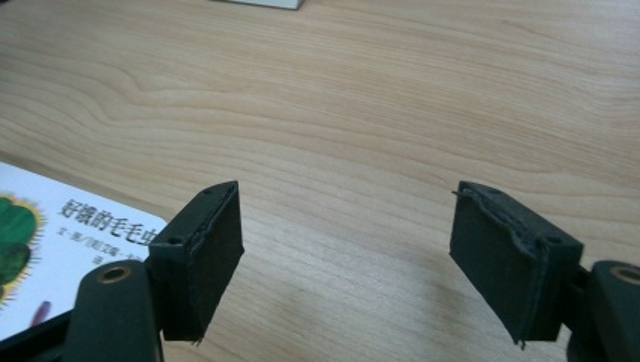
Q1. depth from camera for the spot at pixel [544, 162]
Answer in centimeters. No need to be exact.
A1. 14 cm

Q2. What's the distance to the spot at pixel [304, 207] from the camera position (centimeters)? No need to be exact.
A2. 14 cm

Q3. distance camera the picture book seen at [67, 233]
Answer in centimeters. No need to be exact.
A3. 14 cm

